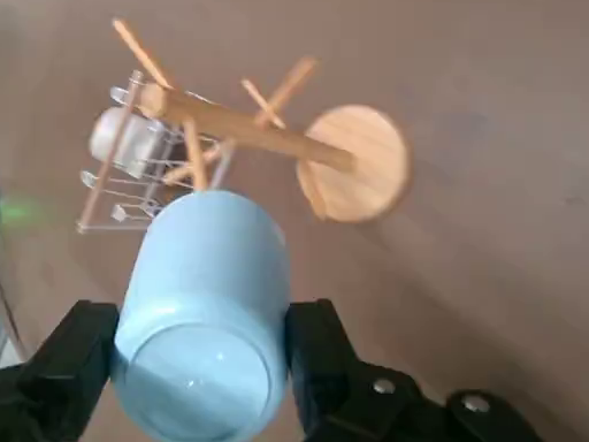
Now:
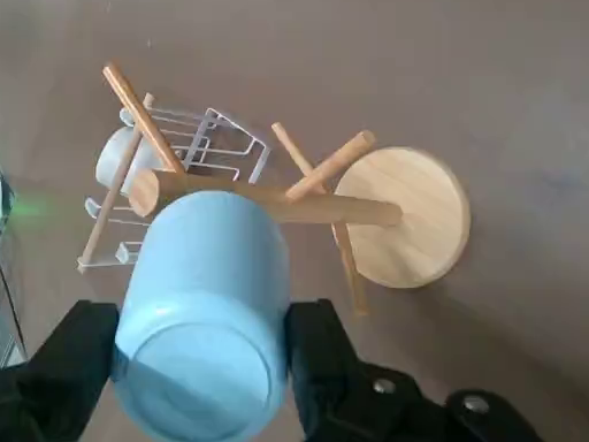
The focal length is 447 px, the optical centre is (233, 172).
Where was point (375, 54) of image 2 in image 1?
[327, 34]
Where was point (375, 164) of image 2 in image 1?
[333, 121]
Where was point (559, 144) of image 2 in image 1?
[472, 91]
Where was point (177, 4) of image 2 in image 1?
[156, 6]
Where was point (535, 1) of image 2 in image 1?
out of view
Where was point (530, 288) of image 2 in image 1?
[458, 207]
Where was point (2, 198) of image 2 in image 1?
out of view
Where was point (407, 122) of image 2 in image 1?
[356, 87]
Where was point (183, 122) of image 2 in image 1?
hidden
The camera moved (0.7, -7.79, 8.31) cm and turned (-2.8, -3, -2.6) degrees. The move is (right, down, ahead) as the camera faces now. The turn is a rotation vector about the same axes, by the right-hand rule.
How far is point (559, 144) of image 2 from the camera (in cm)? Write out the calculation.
Same point in image 1: (472, 91)
Lens distortion: small
Without the rotation = (472, 91) rotated by (2.8, 3, 2.6) degrees = (510, 77)
Shift in y = 77 - 144 = -67 px
Pixels from centre = 77 - 172 = -95 px
Depth = (focal length × move down - pixels from centre × move ahead) / shift = (447 × (-7.79) - (-95) × 8.31) / (-67) = (-3482.13 - (-789.45)) / (-67) = -2692.68 / (-67) = 40.2 cm
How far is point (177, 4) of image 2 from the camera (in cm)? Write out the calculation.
Same point in image 1: (156, 6)
Lens distortion: small
Without the rotation = (156, 6) rotated by (2.8, 3, 2.6) degrees = (187, -21)
Shift in y = -21 - 4 = -25 px
Pixels from centre = -21 - 172 = -193 px
Depth = (focal length × move down - pixels from centre × move ahead) / shift = (447 × (-7.79) - (-193) × 8.31) / (-25) = (-3482.13 - (-1603.83)) / (-25) = -1878.3 / (-25) = 75.1 cm
